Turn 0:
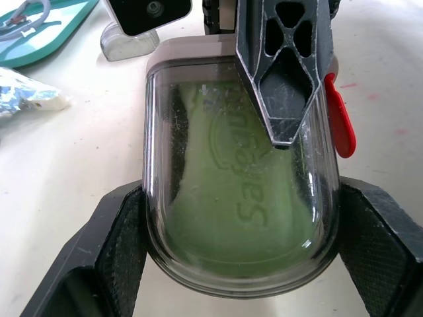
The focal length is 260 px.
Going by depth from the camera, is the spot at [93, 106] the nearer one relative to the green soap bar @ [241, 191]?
no

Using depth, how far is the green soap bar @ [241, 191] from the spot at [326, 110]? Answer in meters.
about 0.038 meters

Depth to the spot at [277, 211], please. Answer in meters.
about 0.078 meters

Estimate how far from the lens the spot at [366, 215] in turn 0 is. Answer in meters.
about 0.071 meters

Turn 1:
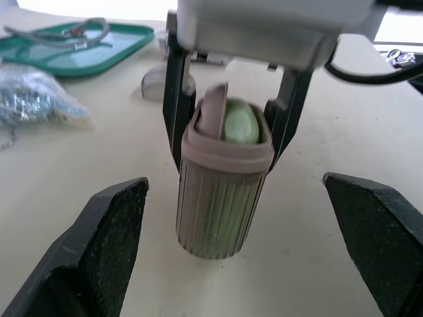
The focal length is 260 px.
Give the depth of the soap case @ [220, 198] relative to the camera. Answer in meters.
about 0.120 meters

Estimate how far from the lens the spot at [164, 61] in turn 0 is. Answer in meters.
about 0.092 meters

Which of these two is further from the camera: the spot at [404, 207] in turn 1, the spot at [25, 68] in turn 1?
the spot at [25, 68] in turn 1

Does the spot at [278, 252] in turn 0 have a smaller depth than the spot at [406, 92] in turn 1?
yes

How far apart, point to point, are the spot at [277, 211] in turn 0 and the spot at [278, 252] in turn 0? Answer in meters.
about 0.012 meters

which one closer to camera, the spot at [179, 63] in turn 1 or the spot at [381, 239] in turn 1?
the spot at [381, 239] in turn 1

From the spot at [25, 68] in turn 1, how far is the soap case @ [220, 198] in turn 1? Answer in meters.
about 0.290 meters

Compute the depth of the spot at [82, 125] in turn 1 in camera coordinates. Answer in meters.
about 0.268 meters

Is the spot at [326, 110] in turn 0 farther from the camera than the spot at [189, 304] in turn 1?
no

